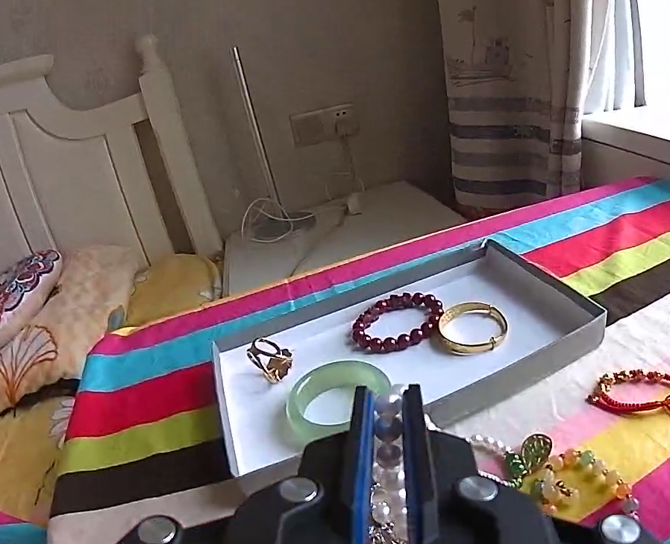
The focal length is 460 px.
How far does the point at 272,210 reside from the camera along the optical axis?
113.6 cm

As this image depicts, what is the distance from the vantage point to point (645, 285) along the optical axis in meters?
0.36

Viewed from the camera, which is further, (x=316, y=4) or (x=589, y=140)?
(x=316, y=4)

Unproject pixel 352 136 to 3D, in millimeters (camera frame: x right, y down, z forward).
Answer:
(41, -358, 1178)

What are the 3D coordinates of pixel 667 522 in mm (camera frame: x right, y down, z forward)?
(178, 138, 175)

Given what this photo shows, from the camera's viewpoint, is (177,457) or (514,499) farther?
(177,457)

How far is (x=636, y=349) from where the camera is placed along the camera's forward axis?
0.977 ft

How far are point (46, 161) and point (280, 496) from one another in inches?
47.54

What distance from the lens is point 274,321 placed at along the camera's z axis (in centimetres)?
41.2

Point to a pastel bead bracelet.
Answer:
[584,480]

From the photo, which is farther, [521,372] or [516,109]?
[516,109]

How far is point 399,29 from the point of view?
3.570 feet

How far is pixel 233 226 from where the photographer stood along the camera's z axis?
1195 mm

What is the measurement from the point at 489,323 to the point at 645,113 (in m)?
0.64

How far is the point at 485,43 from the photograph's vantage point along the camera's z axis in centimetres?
82.8

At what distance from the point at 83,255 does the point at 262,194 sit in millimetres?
490

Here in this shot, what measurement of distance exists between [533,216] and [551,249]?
93 mm

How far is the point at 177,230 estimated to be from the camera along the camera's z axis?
114.8 centimetres
